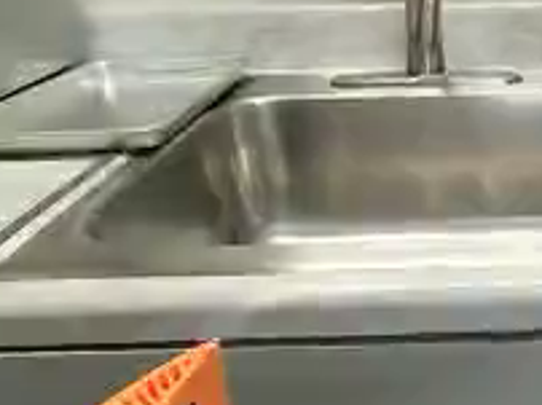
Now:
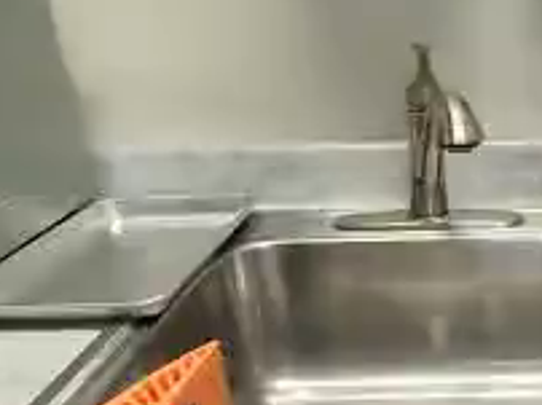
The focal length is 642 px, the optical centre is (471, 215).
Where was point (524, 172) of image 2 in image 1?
[523, 36]
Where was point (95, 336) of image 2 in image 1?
[91, 163]
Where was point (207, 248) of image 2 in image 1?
[203, 99]
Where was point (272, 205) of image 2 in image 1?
[266, 69]
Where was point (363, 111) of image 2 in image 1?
out of view
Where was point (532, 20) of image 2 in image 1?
out of view
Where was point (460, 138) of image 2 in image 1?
out of view
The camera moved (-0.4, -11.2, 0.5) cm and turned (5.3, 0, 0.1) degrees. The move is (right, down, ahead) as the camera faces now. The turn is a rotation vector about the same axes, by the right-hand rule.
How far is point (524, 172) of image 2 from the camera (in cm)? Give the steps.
Same point in image 1: (523, 36)
Lens distortion: small
With the camera's turn undone = (523, 36) rotated by (-5.3, 0, -0.1) degrees = (522, 98)
Disparity in y = 98 - 172 = -74 px
Pixels from centre = 98 - 215 = -117 px
Depth = (focal length * move down - pixels from centre * move ahead) / disparity = (642 * (-11.2) - (-117) * 0.5) / (-74) = (-7190.4 - (-58.5)) / (-74) = -7131.9 / (-74) = 96.4 cm
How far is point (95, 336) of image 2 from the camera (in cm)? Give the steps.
Same point in image 1: (91, 163)
Lens distortion: small
With the camera's turn undone = (91, 163) rotated by (-5.3, 0, -0.1) degrees = (92, 223)
Disparity in y = 223 - 336 = -113 px
Pixels from centre = 223 - 215 = 8 px
Depth = (focal length * move down - pixels from centre * move ahead) / disparity = (642 * (-11.2) - 8 * 0.5) / (-113) = (-7190.4 - 4) / (-113) = -7194.4 / (-113) = 63.7 cm
